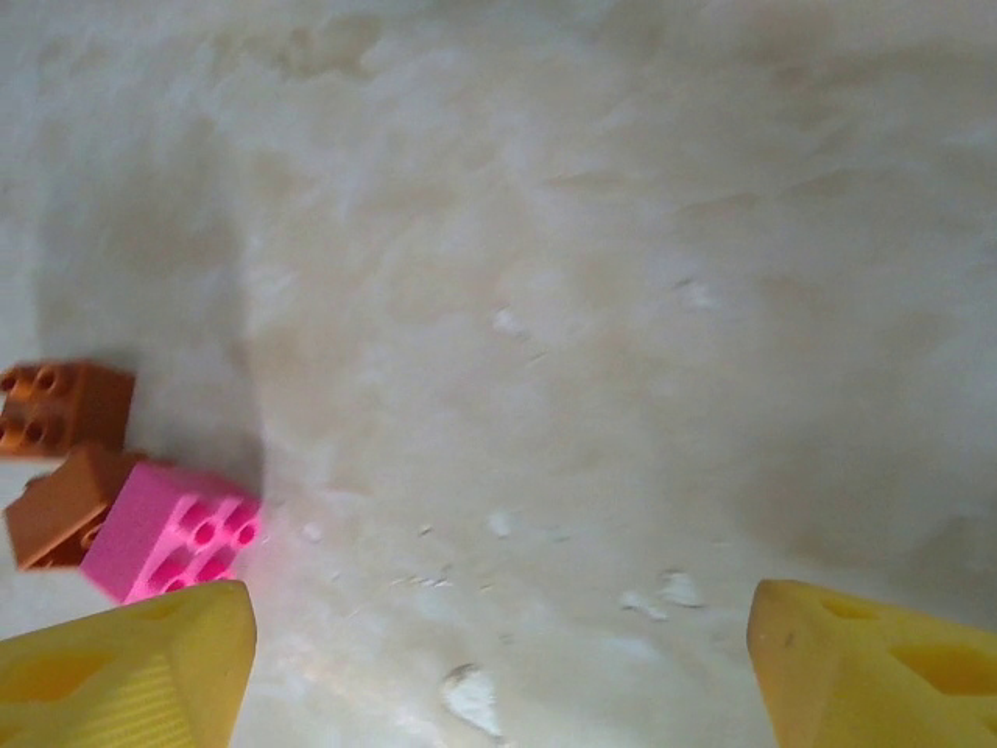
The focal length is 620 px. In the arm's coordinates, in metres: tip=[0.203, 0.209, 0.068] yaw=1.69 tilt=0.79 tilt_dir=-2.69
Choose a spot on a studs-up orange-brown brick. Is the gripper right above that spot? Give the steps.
Studs-up orange-brown brick: pixel (59, 510)
Going straight down, the gripper lands at: (579, 592)
Gap right in the image ≈ -0.130 m
Gap up in the image ≈ 0.021 m
Image right, in the arm's axes = (cos(yaw), sin(yaw)) = (cos(1.69), sin(1.69)) = (-0.119, 0.993)
Image up, in the arm's axes = (-sin(yaw), cos(yaw)) = (-0.993, -0.119)
Move = gap right × image right + gap up × image up = -0.130 × (-0.119, 0.993) + 0.021 × (-0.993, -0.119) = (-0.005, -0.132) m
New position = tip + move = (0.203, 0.209) + (-0.005, -0.132) = (0.198, 0.077) m
Length of the move = √((-0.005)² + (-0.132)²) = 0.132 m
Lined up (within 0.02 m)? 0.132 ≥ 0.02, so no
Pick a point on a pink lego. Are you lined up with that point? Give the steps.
Pink lego: pixel (175, 530)
Going straight down, the gripper lands at: (579, 592)
Gap right in the image ≈ -0.095 m
Gap up in the image ≈ 0.015 m
Image right, in the arm's axes = (cos(yaw), sin(yaw)) = (cos(1.69), sin(1.69)) = (-0.119, 0.993)
Image up, in the arm's axes = (-sin(yaw), cos(yaw)) = (-0.993, -0.119)
Move = gap right × image right + gap up × image up = -0.095 × (-0.119, 0.993) + 0.015 × (-0.993, -0.119) = (-0.004, -0.096) m
New position = tip + move = (0.203, 0.209) + (-0.004, -0.096) = (0.199, 0.113) m
Length of the move = √((-0.004)² + (-0.096)²) = 0.096 m
Lined up (within 0.02 m)? 0.096 ≥ 0.02, so no
